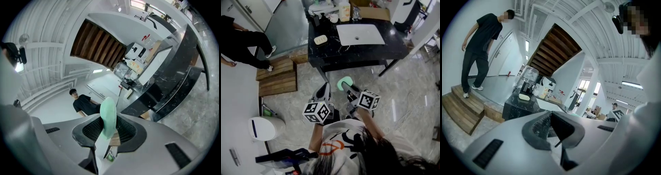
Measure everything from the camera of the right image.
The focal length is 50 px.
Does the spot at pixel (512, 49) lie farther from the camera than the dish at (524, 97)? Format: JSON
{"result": true}
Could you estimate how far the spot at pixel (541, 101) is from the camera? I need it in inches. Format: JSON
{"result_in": 25.6}
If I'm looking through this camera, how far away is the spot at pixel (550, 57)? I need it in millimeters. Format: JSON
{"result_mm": 2034}
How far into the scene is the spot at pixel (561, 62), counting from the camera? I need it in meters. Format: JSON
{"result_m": 2.097}
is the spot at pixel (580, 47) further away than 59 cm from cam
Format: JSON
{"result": true}
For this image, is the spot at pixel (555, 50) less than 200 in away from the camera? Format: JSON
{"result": true}
